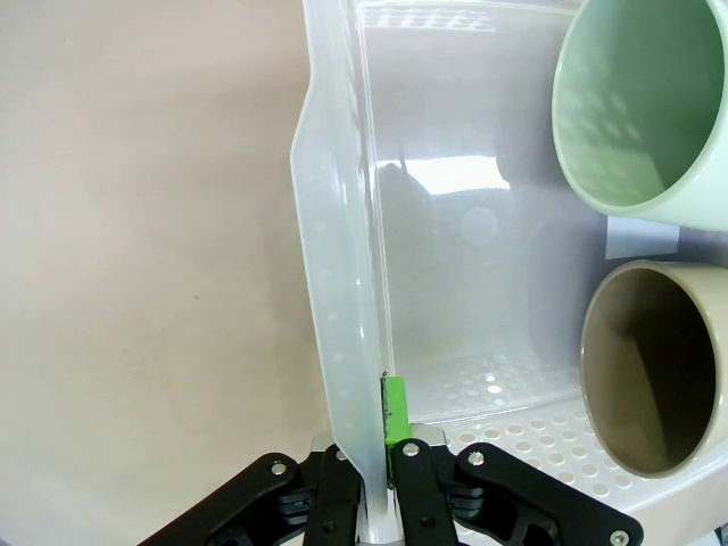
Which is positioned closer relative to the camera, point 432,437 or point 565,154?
point 432,437

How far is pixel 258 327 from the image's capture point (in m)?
0.18

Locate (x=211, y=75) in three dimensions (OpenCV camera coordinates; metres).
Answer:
(-0.056, -0.081, 0.141)

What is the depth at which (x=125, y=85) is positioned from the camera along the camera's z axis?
138 mm

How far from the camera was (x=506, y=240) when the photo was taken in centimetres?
17.4

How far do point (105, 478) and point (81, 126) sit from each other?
7.82 inches

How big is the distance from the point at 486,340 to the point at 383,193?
0.279 feet

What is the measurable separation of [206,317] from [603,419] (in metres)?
0.19

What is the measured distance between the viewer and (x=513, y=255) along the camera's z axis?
0.578ft

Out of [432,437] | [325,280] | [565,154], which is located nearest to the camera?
[325,280]

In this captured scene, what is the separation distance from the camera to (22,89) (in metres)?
0.13

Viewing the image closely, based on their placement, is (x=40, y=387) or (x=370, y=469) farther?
(x=40, y=387)

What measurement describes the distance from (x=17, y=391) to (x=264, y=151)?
0.20 m

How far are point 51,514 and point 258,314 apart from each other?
246 millimetres

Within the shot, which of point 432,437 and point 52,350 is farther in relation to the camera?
point 52,350

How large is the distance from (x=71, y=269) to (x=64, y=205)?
1.18 inches

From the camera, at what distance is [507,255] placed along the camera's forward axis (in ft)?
0.58

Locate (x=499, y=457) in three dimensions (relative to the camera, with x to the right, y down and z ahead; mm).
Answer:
(38, 46, 96)

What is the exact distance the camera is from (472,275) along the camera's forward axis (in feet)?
0.58

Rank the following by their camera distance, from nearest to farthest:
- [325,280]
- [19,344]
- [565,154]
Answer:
[325,280] → [565,154] → [19,344]

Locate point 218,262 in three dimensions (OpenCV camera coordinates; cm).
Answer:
(-5.7, -0.8, 16.6)

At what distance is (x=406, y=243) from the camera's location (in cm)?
17.1

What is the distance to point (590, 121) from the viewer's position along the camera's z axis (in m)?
0.15
